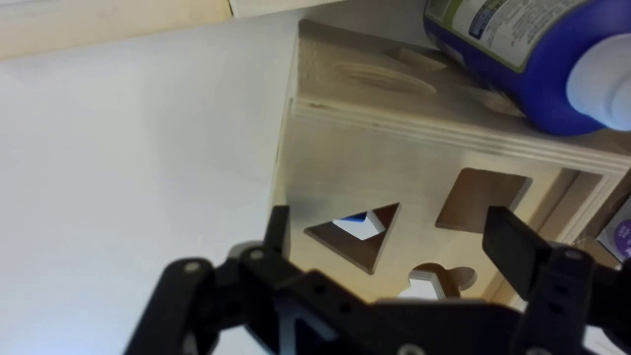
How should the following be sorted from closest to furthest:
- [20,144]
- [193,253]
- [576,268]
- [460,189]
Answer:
1. [576,268]
2. [460,189]
3. [20,144]
4. [193,253]

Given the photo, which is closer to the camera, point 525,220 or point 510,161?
point 510,161

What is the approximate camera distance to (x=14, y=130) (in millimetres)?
272

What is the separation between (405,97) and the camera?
151 mm

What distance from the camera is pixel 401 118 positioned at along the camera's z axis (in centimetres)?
13.3

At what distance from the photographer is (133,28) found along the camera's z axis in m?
0.199

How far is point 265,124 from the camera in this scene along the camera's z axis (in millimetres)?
276

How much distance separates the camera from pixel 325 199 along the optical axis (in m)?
0.158

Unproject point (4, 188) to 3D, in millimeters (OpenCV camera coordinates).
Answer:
(-260, 8, 300)

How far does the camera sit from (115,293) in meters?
0.374

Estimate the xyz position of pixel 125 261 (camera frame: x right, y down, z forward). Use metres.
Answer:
(-0.186, 0.080, 0.349)

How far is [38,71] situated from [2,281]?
0.783 feet

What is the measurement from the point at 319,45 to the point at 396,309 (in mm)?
155

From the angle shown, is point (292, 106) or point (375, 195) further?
point (375, 195)

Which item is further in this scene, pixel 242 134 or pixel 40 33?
pixel 242 134

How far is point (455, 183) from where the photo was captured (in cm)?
16.9

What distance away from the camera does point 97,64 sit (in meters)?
0.248

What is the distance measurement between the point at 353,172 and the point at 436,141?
3.4 cm

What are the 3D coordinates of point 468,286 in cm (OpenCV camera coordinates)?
(8.4, 6.0, 20.2)

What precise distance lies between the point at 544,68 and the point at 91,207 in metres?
0.338

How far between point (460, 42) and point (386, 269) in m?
0.125

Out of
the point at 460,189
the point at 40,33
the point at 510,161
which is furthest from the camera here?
the point at 40,33

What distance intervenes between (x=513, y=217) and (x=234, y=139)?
0.205 metres
